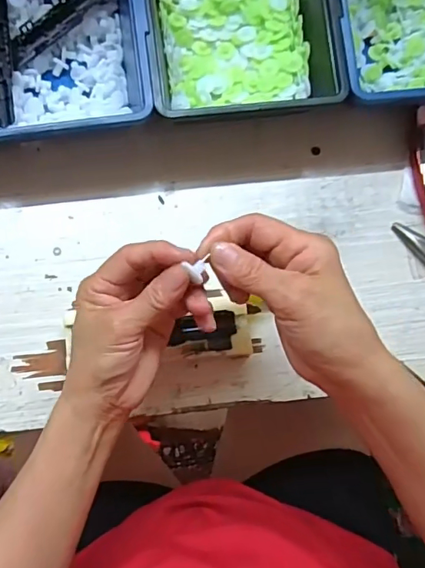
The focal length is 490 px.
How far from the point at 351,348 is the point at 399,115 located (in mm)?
258

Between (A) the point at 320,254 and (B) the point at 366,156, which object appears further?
(B) the point at 366,156

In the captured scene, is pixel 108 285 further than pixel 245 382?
No

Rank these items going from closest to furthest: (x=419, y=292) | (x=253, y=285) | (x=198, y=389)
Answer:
(x=253, y=285), (x=198, y=389), (x=419, y=292)

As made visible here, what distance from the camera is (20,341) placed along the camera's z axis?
14.66 inches

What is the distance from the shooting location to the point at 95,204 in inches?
15.84

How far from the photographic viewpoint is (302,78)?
0.410 metres

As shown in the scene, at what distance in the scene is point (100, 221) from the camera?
39.9 centimetres

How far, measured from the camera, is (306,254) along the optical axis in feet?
0.906

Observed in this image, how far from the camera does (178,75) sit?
41.1 centimetres

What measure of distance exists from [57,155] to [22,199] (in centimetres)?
4.8

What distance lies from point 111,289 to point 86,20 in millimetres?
258

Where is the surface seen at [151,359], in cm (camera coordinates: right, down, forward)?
(-4.0, 4.9, 31.6)

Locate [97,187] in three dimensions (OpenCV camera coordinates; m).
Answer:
(-0.102, -0.085, 0.424)

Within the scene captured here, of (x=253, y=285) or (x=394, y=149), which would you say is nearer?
(x=253, y=285)

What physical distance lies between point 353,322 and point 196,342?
13.7cm

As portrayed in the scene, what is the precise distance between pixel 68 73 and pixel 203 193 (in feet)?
0.514

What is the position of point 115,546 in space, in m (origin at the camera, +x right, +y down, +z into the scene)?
(-0.076, 0.206, 0.377)

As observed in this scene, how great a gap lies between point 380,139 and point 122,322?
11.43 inches

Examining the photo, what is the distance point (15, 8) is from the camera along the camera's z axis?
0.399 m

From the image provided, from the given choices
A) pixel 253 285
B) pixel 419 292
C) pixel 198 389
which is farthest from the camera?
pixel 419 292

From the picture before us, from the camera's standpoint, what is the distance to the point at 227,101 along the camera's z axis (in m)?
0.409

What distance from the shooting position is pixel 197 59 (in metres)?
0.415
